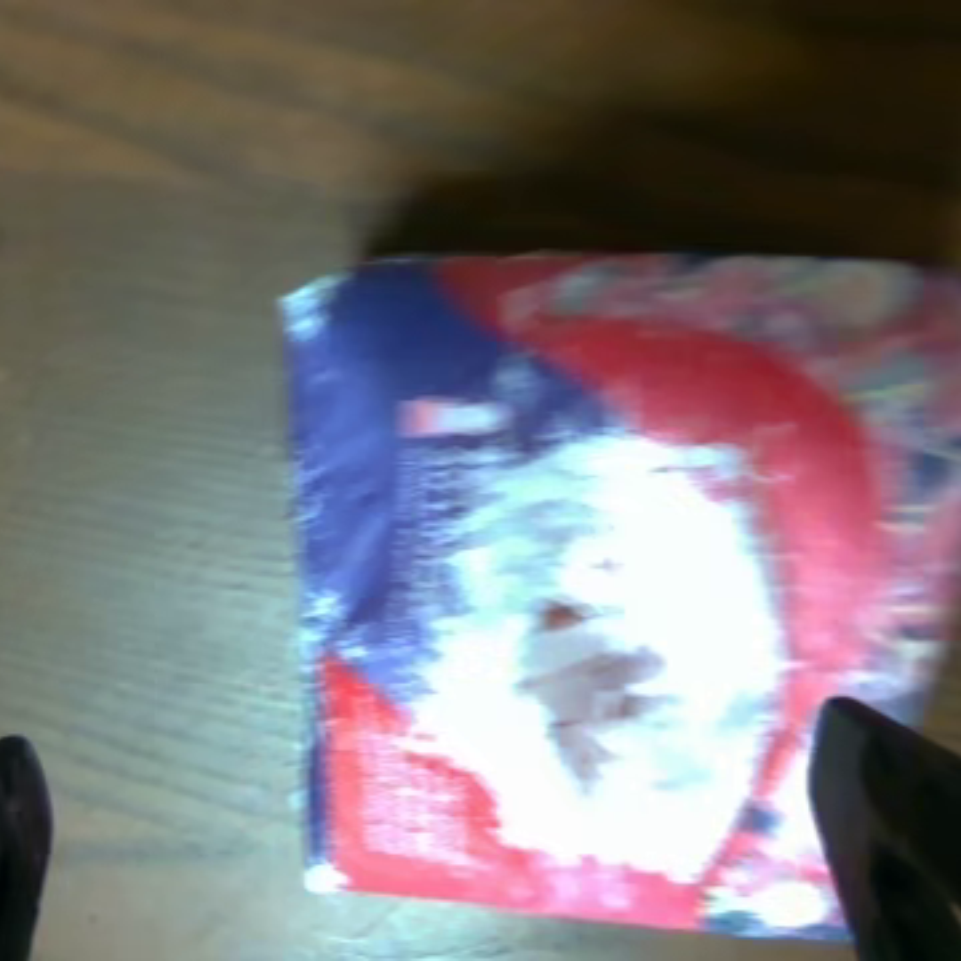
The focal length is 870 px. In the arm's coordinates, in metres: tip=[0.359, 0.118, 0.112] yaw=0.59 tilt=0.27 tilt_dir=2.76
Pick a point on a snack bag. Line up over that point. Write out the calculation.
Snack bag: at (644, 455)
Spot straight below the gripper: (455, 609)
Offset right in the picture ≈ 0.030 m
Offset up in the picture ≈ 0.029 m
Picture right, in the arm's axes = (cos(yaw), sin(yaw)) = (cos(0.59), sin(0.59)) = (0.831, 0.556)
Picture up, in the arm's axes = (-sin(yaw), cos(yaw)) = (-0.556, 0.831)
Move = offset right × picture right + offset up × picture up = 0.030 × (0.831, 0.556) + 0.029 × (-0.556, 0.831) = (0.009, 0.041) m
New position = tip + move = (0.359, 0.118) + (0.009, 0.041) = (0.368, 0.159) m
Distance to move = √(0.009² + 0.041²) = 0.042 m
Lined up before the move (within 0.02 m)? 0.042 ≥ 0.02, so no
